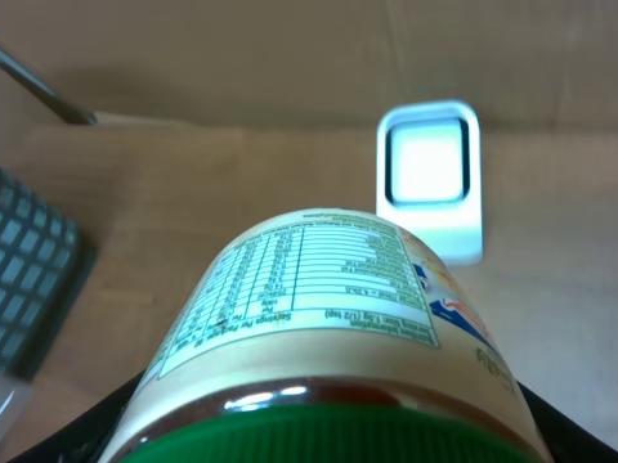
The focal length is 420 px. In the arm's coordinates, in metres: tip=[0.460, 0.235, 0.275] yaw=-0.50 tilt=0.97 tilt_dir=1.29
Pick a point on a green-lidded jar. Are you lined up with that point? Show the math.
Green-lidded jar: pixel (327, 362)
Spot straight below the gripper: (330, 383)
Gap right in the image ≈ 0.012 m
Gap up in the image ≈ -0.004 m
Image right, in the arm's axes = (cos(yaw), sin(yaw)) = (cos(-0.50), sin(-0.50)) = (0.878, -0.479)
Image up, in the arm's axes = (-sin(yaw), cos(yaw)) = (0.479, 0.878)
Move = gap right × image right + gap up × image up = 0.012 × (0.878, -0.479) + (-0.004) × (0.479, 0.878) = (0.009, -0.009) m
New position = tip + move = (0.460, 0.235) + (0.009, -0.009) = (0.469, 0.226) m
Distance to move = √(0.009² + (-0.009)²) = 0.013 m
Lined up (within 0.02 m)? 0.013 < 0.02, so yes
